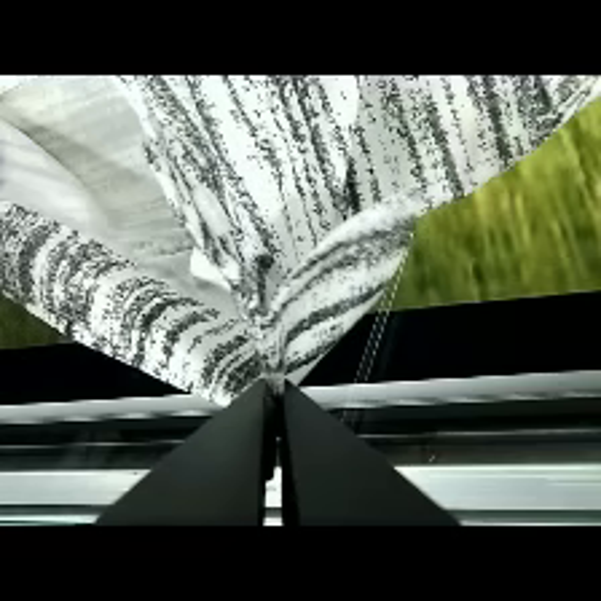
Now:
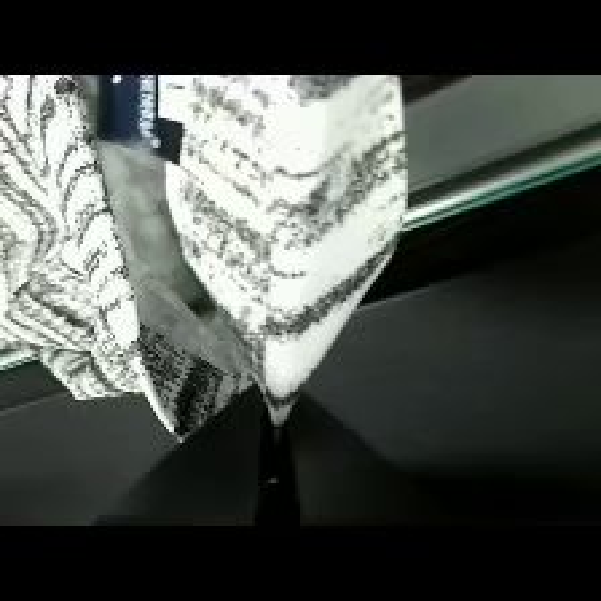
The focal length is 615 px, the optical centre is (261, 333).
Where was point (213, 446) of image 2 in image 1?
on the gripper
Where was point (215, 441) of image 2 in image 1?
on the gripper
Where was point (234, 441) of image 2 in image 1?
on the gripper
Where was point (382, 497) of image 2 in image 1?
on the gripper
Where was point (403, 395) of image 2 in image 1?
out of view
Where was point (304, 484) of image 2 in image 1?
on the gripper
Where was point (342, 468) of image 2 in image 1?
on the gripper
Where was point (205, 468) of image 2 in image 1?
on the gripper
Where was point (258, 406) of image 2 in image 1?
on the gripper
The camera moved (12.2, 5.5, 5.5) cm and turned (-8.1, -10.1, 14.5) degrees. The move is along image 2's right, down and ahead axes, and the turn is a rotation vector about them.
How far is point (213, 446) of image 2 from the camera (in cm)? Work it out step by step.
Same point in image 1: it moves with the camera, so can't triangulate
Estimated depth ≈ 11.7 cm
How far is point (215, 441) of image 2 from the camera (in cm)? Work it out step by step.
Same point in image 1: it moves with the camera, so can't triangulate
Estimated depth ≈ 12.0 cm
